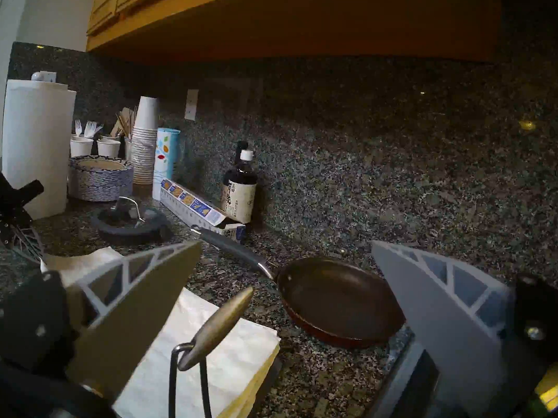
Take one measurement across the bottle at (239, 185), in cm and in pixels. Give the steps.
True span ≈ 8.0 cm
Opposite edges: (223, 183), (255, 187)
Apparent span = sqrt((255 - 223)^2 + (187 - 183)^2) = 32 px
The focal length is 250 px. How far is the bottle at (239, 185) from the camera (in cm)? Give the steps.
Depth = focal length * true span / apparent span = 250 * 8.0 / 32 = 62.5 cm
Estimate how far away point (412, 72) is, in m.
0.456
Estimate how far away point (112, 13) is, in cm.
64.6
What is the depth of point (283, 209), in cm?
66.1
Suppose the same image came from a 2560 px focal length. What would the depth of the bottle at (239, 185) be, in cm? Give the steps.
Depth = focal length * true span / apparent span = 2560 * 8.0 / 32 = 640.0 cm
